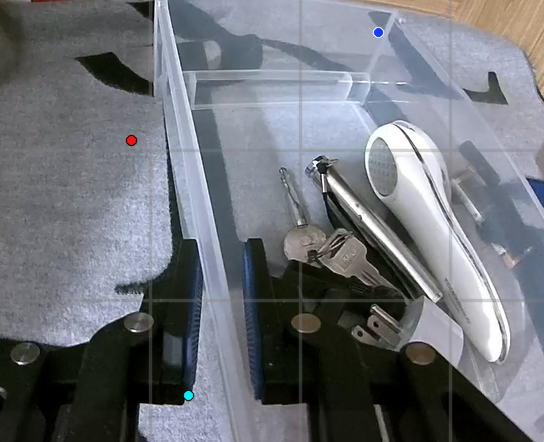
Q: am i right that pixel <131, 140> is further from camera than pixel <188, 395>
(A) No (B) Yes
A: (B) Yes
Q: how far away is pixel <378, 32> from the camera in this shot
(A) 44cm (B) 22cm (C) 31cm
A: (B) 22cm
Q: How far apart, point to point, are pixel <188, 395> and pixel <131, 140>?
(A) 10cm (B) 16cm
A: (B) 16cm
